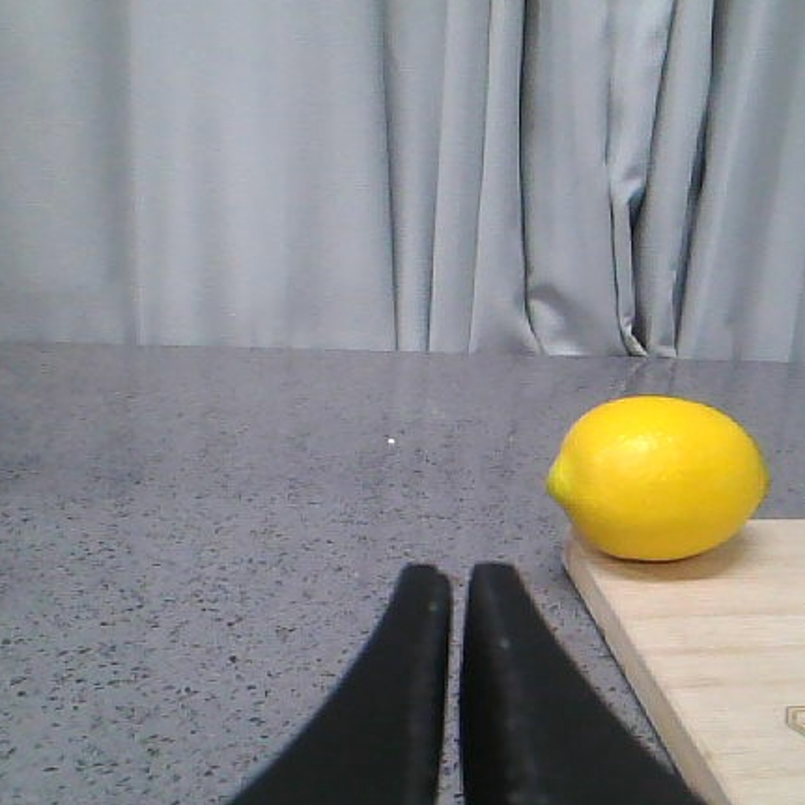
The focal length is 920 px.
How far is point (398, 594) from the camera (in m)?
0.104
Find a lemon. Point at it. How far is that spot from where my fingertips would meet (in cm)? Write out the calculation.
Where the fingertips would meet: pixel (457, 629), depth: about 11.6 cm
Lemon: pixel (656, 479), depth: about 34.3 cm
Ahead = object depth - fingertip depth = 34.3 - 11.6 = 22.7 cm
Right of the fingertips: about 7.3 cm
Down from the fingertips: about 0.8 cm
Distance = sqrt(ahead^2 + right^2 + down^2) = sqrt(22.7^2 + 7.3^2 + 0.8^2) = 23.9 cm
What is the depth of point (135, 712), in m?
0.296
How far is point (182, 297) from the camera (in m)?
0.713
